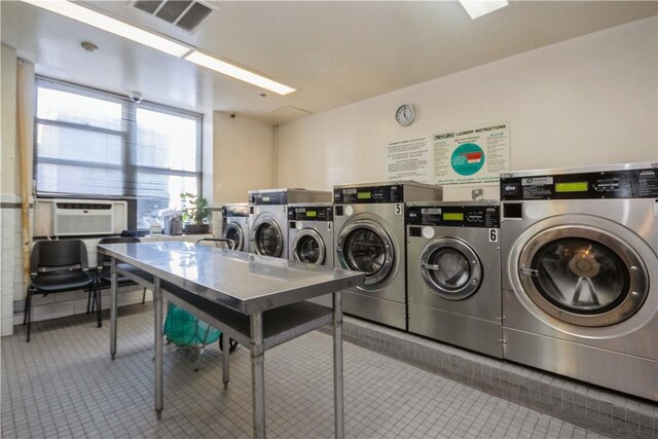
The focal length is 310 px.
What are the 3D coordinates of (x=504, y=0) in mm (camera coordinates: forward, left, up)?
(2215, -1257, 1570)

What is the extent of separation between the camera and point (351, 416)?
6.02 feet

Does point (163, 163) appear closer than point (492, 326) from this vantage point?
No

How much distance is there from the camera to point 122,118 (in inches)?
164

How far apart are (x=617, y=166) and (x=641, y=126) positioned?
117 centimetres

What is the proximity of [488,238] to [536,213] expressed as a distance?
33 centimetres

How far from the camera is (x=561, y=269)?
1.93m

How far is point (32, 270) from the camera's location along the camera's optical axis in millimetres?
3143

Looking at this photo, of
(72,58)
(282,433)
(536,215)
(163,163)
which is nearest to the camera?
(282,433)

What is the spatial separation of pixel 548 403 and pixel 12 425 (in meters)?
3.12

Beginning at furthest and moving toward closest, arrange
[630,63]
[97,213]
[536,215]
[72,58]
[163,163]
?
[163,163] > [97,213] > [72,58] > [630,63] > [536,215]

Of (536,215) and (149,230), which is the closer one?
(536,215)

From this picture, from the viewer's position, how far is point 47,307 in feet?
11.2

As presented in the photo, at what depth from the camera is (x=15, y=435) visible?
1.66m

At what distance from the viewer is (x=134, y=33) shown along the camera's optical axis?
2.68 meters

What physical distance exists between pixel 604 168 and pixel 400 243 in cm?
141

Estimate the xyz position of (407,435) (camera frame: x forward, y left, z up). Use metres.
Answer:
(1.68, -0.43, -1.18)

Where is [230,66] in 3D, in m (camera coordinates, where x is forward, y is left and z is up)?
(3.27, 1.04, 1.62)

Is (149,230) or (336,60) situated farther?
(149,230)

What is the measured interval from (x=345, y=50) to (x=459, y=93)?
4.44 ft

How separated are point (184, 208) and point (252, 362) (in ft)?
13.4

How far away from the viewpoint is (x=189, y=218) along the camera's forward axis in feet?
15.1

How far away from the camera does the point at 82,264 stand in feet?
11.2
